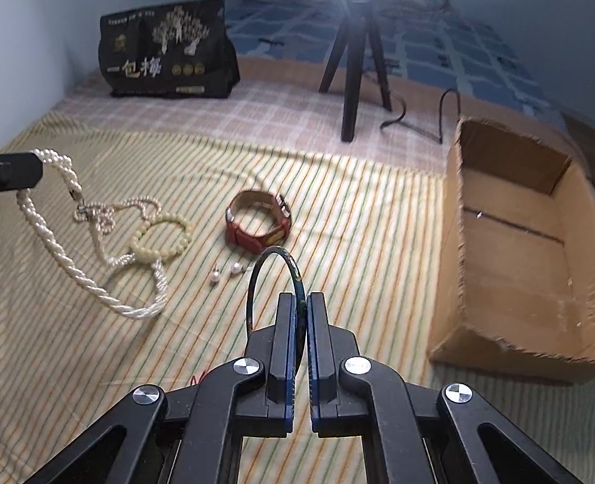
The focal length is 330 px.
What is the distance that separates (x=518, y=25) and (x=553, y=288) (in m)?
1.55

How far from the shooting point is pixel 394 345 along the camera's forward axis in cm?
22.8

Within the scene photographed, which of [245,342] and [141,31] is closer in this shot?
[245,342]

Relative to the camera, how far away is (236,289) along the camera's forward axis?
0.26 meters

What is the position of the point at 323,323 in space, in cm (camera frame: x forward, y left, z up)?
(10.3, -0.8, -2.6)

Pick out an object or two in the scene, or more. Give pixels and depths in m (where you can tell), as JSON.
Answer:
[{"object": "black printed bag", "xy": [168, 50], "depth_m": 0.398}, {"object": "open cardboard box", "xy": [529, 248], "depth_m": 0.275}, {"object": "thin blue bangle", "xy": [274, 280]}, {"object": "red watch", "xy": [258, 222], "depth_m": 0.299}, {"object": "necklace", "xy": [72, 271]}, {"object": "tripod", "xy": [358, 79], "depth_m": 0.354}]

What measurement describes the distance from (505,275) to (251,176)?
27.1 centimetres

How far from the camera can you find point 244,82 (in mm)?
473

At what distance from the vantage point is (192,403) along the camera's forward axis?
0.219 feet

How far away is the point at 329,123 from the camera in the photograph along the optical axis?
40.3 centimetres

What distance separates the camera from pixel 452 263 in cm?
21.6

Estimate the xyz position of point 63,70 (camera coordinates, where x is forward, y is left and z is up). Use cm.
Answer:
(44.4, 46.1, 32.4)

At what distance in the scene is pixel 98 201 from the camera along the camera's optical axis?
31.0 cm

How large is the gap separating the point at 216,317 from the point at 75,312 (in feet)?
0.44

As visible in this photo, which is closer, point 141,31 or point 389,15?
point 141,31

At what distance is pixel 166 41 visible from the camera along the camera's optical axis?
390 mm

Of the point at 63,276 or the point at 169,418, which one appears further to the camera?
the point at 63,276

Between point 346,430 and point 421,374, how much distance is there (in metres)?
0.17
